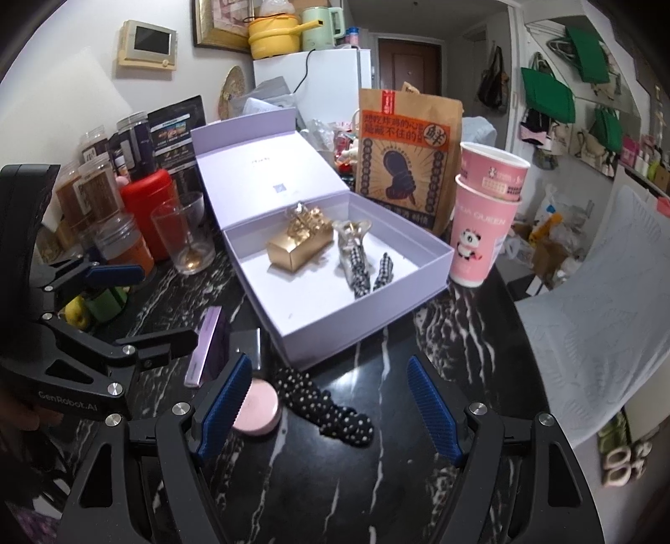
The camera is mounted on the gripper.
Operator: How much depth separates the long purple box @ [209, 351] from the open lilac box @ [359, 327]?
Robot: about 0.049m
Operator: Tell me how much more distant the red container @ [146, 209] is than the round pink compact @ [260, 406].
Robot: about 0.140m
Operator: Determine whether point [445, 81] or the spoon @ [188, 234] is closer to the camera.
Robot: the spoon @ [188, 234]
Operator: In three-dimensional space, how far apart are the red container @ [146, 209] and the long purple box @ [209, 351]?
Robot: about 0.296m
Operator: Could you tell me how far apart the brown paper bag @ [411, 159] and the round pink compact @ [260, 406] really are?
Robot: about 0.362m
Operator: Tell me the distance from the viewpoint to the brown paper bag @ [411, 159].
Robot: about 0.332m
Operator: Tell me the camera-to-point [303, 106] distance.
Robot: about 0.907m
